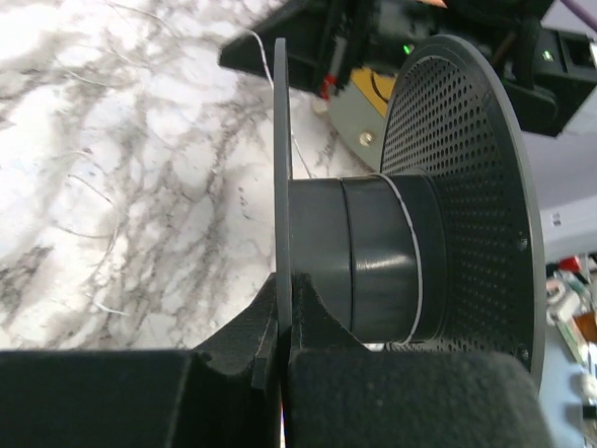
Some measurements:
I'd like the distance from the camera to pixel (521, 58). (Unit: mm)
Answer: 285 millimetres
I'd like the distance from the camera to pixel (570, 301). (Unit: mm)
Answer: 801 millimetres
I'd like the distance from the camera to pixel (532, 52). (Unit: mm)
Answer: 282 millimetres
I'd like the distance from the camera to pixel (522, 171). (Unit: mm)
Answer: 116 millimetres
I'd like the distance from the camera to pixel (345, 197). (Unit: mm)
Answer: 174 millimetres
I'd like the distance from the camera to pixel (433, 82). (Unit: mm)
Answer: 176 millimetres
